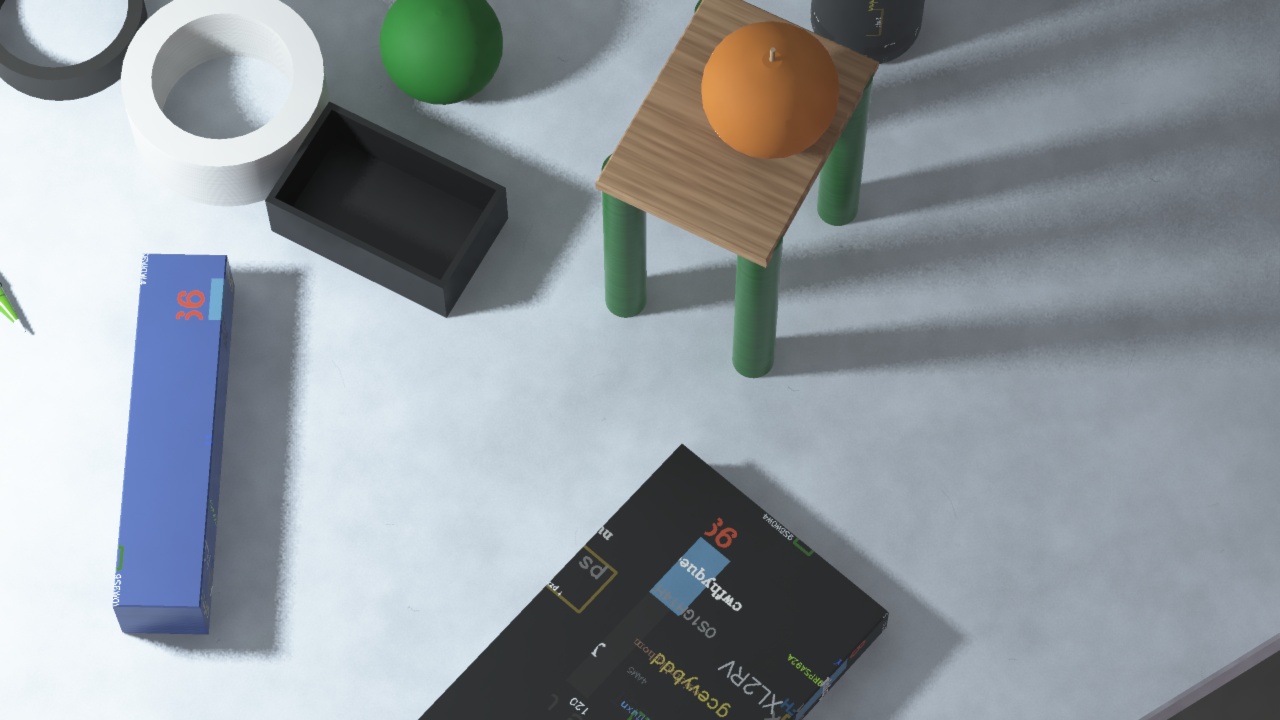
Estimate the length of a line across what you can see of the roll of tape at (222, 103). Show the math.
Real size ~ 10.7 cm
Edges: (125, 103), (327, 103)
Size in the image = 327 - 125 = 202 px
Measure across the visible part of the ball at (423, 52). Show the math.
Real size ~ 6.5 cm
Edges: (381, 52), (502, 52)
Size in the image = 502 - 381 = 121 px
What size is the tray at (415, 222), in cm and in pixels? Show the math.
Real size ~ 11.5 cm
Edges: (291, 161), (483, 256)
Size in the image = sqrt((483 - 291)**2 + (256 - 161)**2) = 214 px
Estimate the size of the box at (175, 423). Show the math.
Real size ~ 20.2 cm
Edges: (159, 633), (188, 254)
Size in the image = sqrt((188 - 159)**2 + (633 - 254)**2) = 380 px
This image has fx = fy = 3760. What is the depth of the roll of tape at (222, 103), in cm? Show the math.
Distance = focal length * real size / size in the image = 3760 * 10.7 / 202 = 199.2 cm
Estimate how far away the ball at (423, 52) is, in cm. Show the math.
Distance = focal length * real size / size in the image = 3760 * 6.5 / 121 = 202.0 cm
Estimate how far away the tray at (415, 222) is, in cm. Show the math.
Distance = focal length * real size / size in the image = 3760 * 11.5 / 214 = 202.1 cm
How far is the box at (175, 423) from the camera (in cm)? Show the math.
Distance = focal length * real size / size in the image = 3760 * 20.2 / 380 = 199.9 cm
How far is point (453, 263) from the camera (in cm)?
197.1
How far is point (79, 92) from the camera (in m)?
2.047
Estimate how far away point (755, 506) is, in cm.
193.1
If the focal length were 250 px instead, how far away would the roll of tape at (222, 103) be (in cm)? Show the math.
Distance = focal length * real size / size in the image = 250 * 10.7 / 202 = 13.2 cm
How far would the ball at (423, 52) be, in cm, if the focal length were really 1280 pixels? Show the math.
Distance = focal length * real size / size in the image = 1280 * 6.5 / 121 = 68.8 cm
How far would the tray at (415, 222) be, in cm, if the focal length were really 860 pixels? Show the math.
Distance = focal length * real size / size in the image = 860 * 11.5 / 214 = 46.2 cm
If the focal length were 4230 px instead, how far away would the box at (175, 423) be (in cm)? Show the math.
Distance = focal length * real size / size in the image = 4230 * 20.2 / 380 = 224.9 cm
